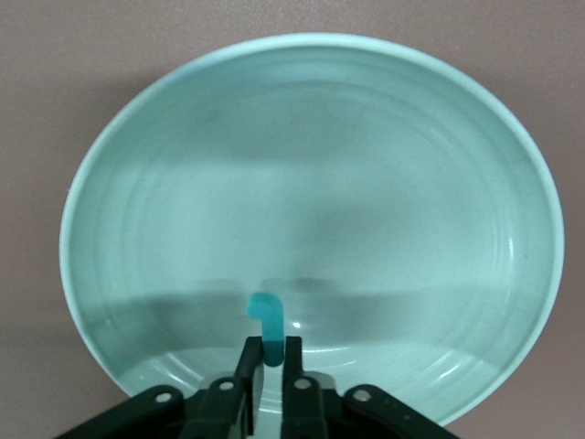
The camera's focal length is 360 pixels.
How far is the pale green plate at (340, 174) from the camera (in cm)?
13.1
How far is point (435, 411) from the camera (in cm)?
17.5
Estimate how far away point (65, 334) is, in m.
0.180
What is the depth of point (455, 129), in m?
0.124
